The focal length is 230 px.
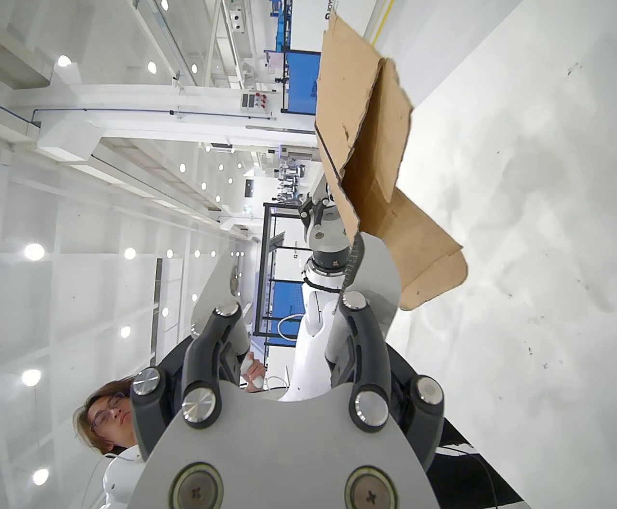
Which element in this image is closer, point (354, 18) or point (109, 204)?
point (354, 18)

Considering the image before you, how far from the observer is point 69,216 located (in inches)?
113.29

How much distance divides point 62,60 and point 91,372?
13.135ft

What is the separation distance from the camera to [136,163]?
3.854 meters

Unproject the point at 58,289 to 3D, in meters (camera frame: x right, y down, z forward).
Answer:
(-2.922, 0.511, 2.774)

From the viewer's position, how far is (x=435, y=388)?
70mm

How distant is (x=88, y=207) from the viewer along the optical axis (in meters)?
3.123

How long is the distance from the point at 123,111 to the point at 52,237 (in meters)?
1.745

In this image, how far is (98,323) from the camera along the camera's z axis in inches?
130.59

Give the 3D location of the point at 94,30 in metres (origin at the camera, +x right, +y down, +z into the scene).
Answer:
(-2.450, -2.712, 2.557)

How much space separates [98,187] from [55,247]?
3.336 feet

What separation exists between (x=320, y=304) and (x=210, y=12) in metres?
5.626

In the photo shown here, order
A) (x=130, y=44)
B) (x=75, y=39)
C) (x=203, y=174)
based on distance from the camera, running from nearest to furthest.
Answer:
(x=75, y=39)
(x=130, y=44)
(x=203, y=174)

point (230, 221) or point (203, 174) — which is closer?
point (203, 174)

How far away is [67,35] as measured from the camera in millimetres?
2291

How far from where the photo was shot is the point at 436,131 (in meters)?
0.428

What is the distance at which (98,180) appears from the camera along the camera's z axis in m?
3.238

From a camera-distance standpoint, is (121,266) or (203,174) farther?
(203,174)

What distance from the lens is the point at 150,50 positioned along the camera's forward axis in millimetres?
3434

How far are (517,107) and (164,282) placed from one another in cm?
522.9

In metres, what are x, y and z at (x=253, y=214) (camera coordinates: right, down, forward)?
(-1.018, -0.837, 5.773)

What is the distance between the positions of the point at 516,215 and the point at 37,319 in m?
4.059

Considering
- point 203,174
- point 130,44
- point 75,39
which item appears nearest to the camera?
point 75,39
